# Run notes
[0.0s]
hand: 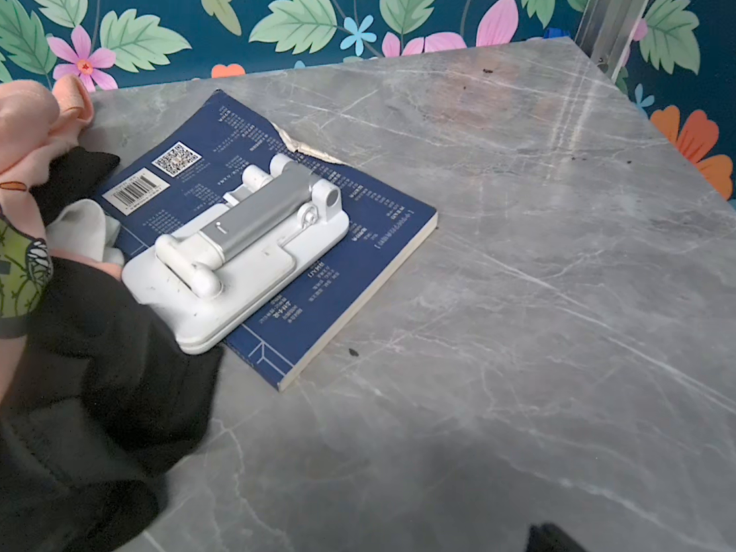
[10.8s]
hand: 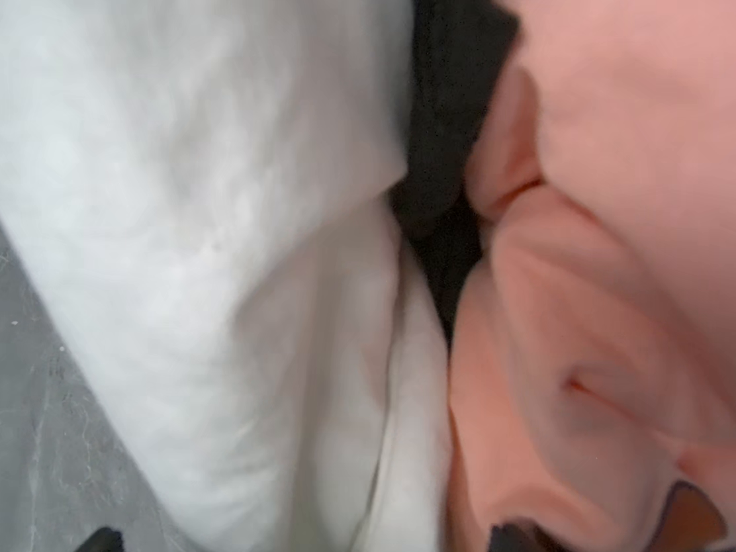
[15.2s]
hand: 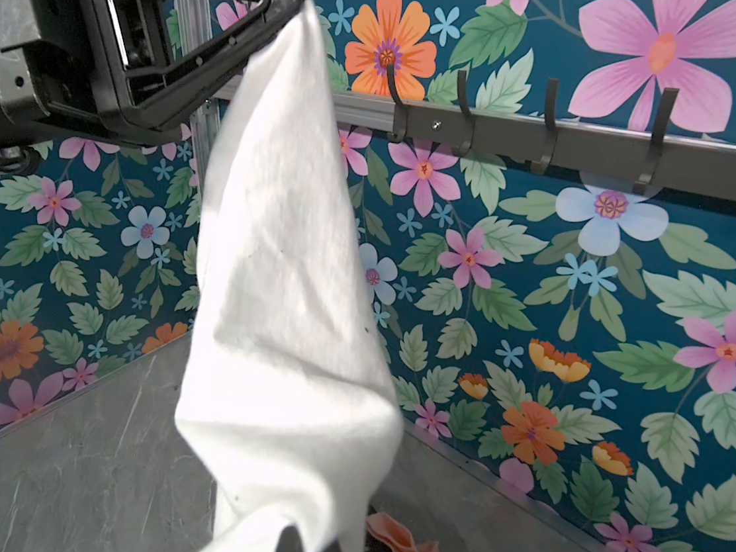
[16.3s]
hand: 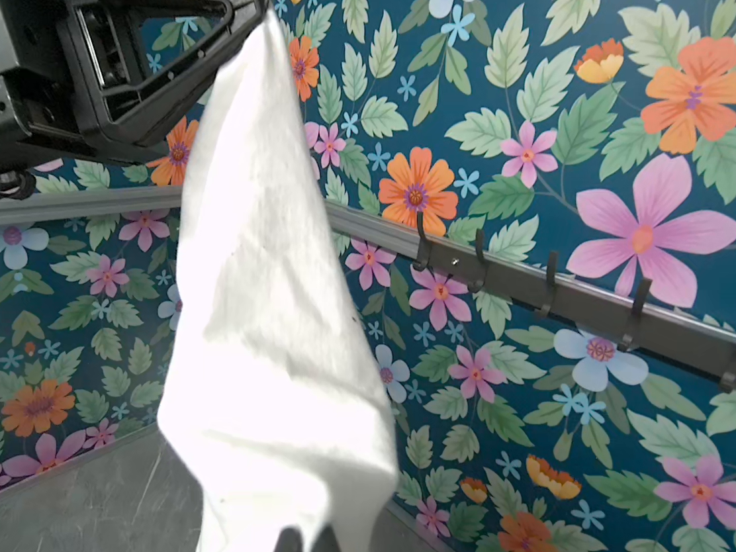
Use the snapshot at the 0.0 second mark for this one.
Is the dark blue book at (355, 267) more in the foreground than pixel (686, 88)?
Yes

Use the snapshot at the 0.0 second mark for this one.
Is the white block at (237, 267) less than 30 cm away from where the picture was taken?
Yes

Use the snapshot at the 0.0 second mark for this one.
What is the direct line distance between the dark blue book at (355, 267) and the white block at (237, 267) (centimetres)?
approx 6.0 cm

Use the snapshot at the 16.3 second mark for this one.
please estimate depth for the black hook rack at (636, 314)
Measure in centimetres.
It's about 44.8 cm away.

